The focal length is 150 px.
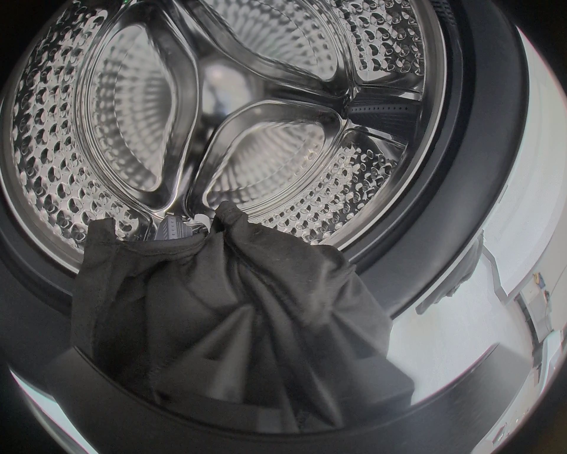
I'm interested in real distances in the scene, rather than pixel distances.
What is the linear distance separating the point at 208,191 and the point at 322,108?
276 millimetres

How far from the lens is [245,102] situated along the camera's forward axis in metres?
0.182

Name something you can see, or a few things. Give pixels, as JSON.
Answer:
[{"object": "garment", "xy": [236, 308]}]

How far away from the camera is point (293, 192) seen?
1.125 feet

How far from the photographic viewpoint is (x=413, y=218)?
107 millimetres

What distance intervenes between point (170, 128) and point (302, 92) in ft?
0.728

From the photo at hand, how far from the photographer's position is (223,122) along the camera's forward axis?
0.618ft

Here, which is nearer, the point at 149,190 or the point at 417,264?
the point at 417,264

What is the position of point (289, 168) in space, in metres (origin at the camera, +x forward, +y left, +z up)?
(0.322, -0.014, 0.128)

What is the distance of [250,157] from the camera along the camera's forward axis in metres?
0.264

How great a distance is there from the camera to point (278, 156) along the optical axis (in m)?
0.294

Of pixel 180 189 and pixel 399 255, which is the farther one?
pixel 180 189

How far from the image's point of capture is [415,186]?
4.19 inches

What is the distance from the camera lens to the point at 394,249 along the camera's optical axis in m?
0.114

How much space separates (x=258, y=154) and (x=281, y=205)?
0.395 ft

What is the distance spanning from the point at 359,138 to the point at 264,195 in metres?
0.237

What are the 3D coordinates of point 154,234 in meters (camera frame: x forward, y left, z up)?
(0.218, 0.224, -0.013)

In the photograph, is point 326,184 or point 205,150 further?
point 326,184
